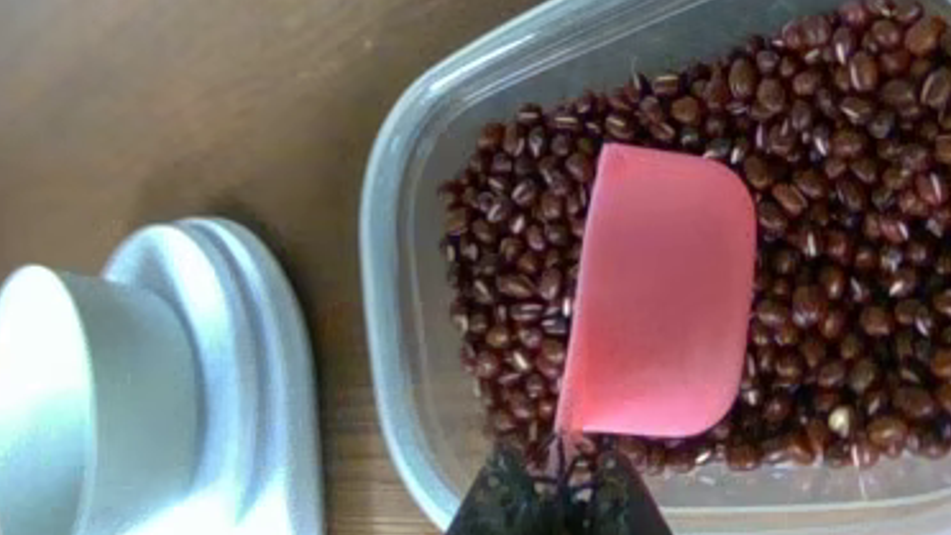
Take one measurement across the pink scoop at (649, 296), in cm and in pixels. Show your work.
Actual size ≈ 2.2 cm
Edges: (578, 286), (748, 311)
Size in pixels = √((748 − 578)² + (311 − 286)²) = 172 px
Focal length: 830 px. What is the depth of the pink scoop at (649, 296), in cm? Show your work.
Distance from the camera = focal length × actual size ÷ size in pixels = 830 × 2.2 ÷ 172 = 10.6 cm
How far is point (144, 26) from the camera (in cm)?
47.8
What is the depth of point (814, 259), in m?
0.173
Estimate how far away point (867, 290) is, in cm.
17.0
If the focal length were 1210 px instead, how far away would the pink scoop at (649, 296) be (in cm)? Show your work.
Distance from the camera = focal length × actual size ÷ size in pixels = 1210 × 2.2 ÷ 172 = 15.5 cm
